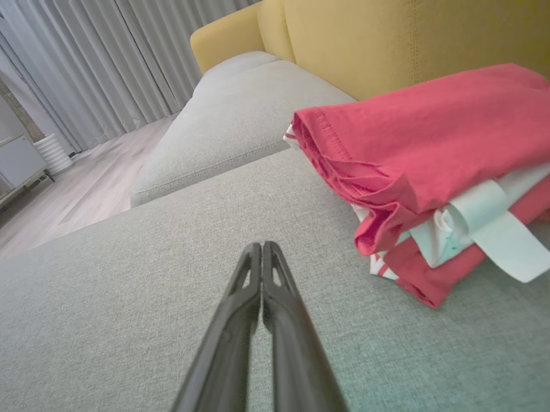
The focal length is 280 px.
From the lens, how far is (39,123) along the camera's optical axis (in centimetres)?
290.1

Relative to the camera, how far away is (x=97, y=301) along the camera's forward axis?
0.227 metres

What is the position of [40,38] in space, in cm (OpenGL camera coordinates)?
(-245.9, 176.9, -287.6)

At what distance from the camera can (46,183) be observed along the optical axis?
2652mm

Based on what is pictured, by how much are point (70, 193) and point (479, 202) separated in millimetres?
2528

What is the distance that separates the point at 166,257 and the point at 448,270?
0.215 m

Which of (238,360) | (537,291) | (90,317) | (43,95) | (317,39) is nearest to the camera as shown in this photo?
(238,360)

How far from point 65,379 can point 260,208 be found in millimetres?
200

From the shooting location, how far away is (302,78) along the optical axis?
0.865 metres

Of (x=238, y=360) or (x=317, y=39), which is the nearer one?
(x=238, y=360)

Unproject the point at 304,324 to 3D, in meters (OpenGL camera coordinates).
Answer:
(0.007, -0.029, -0.067)

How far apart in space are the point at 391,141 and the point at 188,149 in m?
0.523

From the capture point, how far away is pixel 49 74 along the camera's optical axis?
9.974 ft

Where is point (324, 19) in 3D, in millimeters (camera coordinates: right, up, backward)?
(136, 517, -825)

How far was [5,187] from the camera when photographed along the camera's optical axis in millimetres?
2097

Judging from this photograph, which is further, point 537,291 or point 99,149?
point 99,149

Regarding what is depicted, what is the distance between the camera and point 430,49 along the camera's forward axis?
489mm

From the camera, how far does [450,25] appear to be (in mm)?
467

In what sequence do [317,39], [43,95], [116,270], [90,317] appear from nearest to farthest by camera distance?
1. [90,317]
2. [116,270]
3. [317,39]
4. [43,95]

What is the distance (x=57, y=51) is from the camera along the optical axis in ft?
9.710

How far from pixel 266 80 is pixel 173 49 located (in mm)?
2735

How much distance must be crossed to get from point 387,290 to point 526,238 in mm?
72

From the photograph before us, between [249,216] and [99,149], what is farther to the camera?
[99,149]
